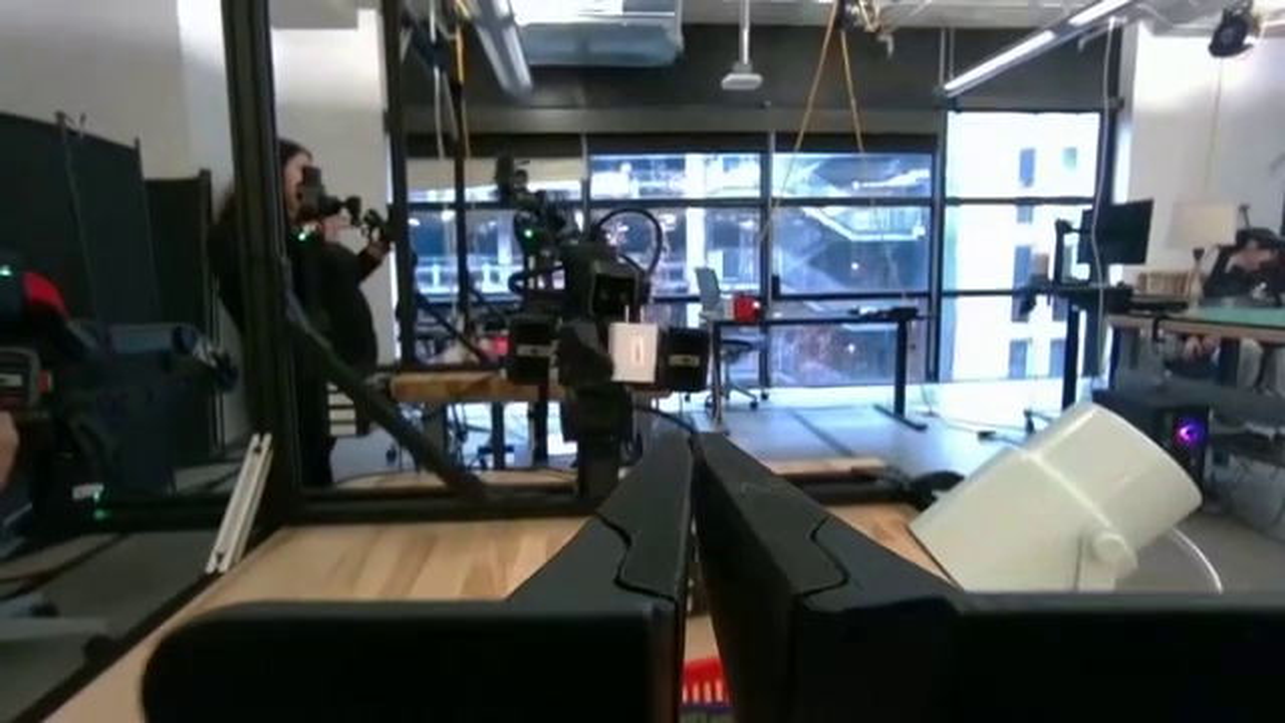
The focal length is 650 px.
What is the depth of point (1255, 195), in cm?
429.1
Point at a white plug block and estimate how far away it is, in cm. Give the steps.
Position in the image: (631, 338)
Edge pixels: (634, 324), (634, 382)
Apparent size = 382 − 324 = 58 px
True size ≈ 5.0 cm
Depth = focal length × true size / apparent size = 650 × 5.0 / 58 = 56.0 cm
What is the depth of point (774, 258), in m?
4.582
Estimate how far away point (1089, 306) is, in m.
3.476
